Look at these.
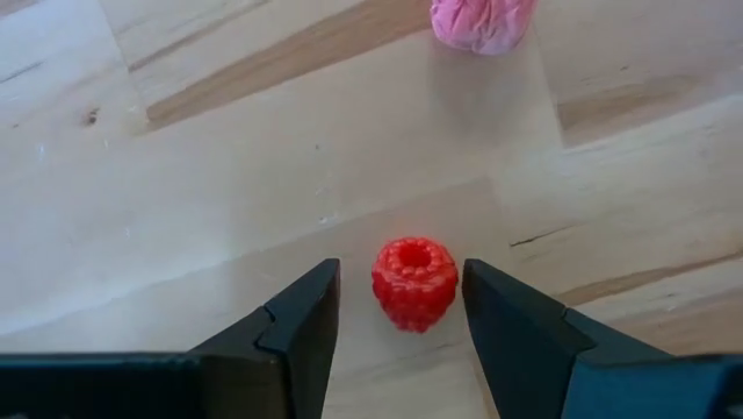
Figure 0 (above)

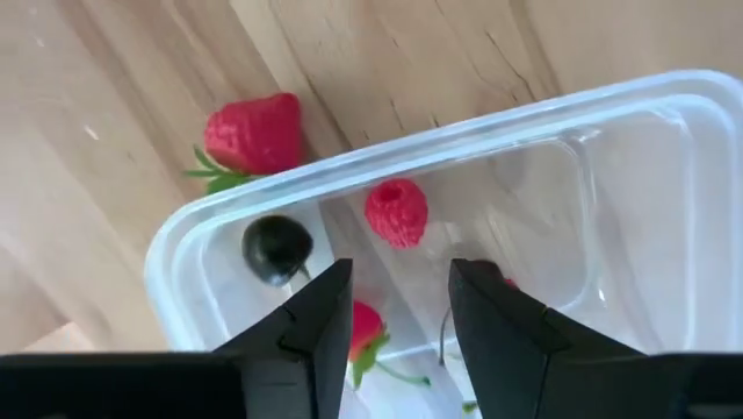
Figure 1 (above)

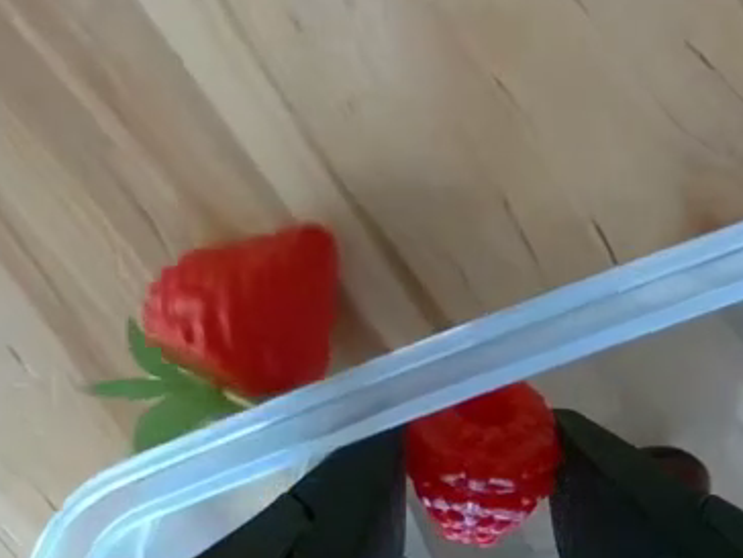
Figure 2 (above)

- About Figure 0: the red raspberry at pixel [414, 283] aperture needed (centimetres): 2.3
